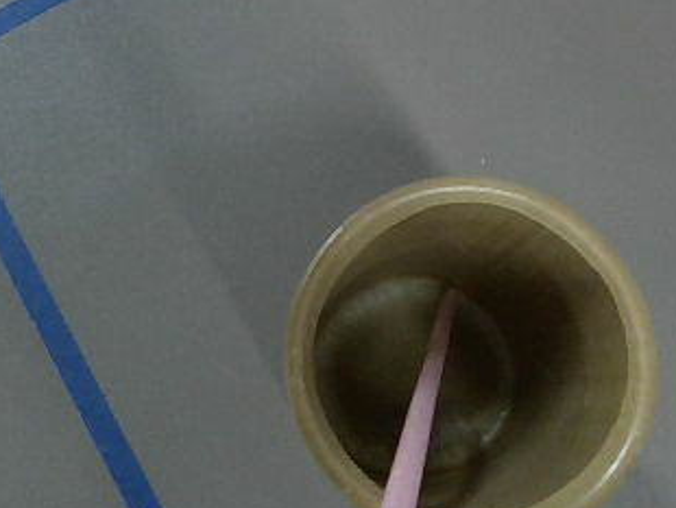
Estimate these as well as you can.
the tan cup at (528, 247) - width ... 8.0 cm.
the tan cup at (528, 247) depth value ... 26.1 cm.
